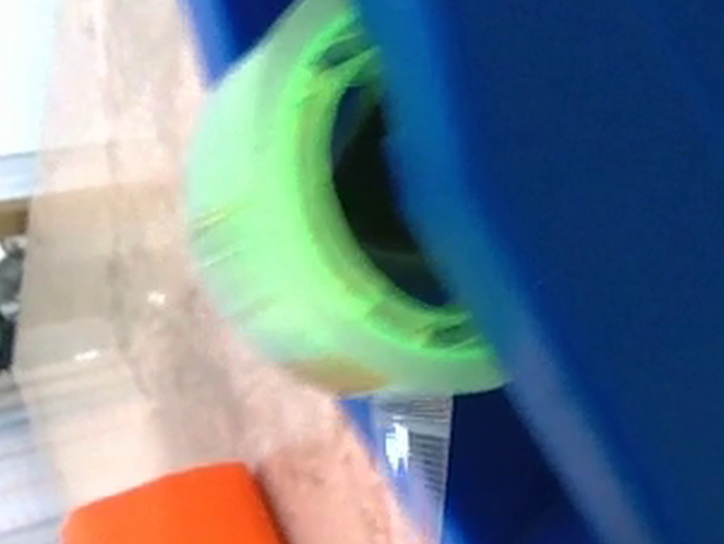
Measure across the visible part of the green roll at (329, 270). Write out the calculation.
True span ≈ 3.3 cm
Endpoints: (246, 56), (377, 390)
Span in the image = √((377 - 246)² + (390 - 56)²) = 359 px
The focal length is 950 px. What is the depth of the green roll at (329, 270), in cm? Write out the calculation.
Distance from the camera = focal length × true span / span in the image = 950 × 3.3 / 359 = 8.7 cm
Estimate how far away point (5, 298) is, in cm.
300.0
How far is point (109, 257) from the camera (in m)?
0.47
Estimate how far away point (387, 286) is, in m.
0.09
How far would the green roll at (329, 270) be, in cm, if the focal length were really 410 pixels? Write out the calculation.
Distance from the camera = focal length × true span / span in the image = 410 × 3.3 / 359 = 3.8 cm
